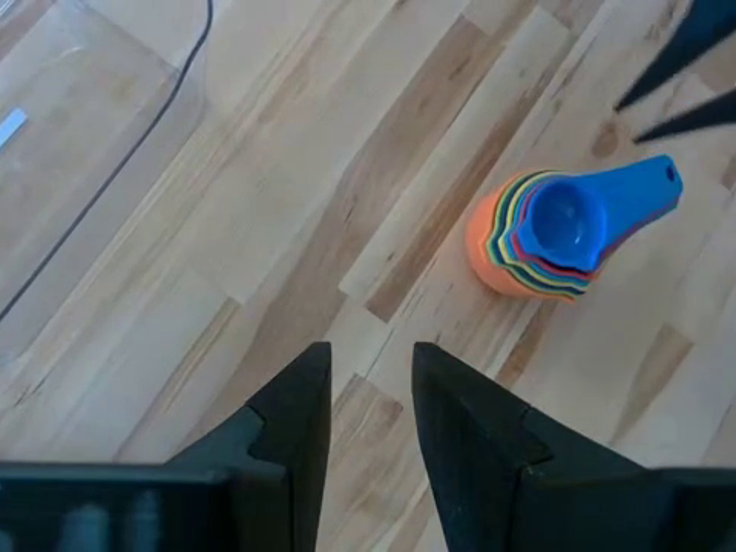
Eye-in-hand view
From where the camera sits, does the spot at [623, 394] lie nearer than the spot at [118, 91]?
No.
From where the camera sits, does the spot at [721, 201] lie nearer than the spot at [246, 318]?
No.
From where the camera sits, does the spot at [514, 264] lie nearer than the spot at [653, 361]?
Yes.
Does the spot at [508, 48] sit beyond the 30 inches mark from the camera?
No.
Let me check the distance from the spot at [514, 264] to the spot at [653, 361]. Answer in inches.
6.8
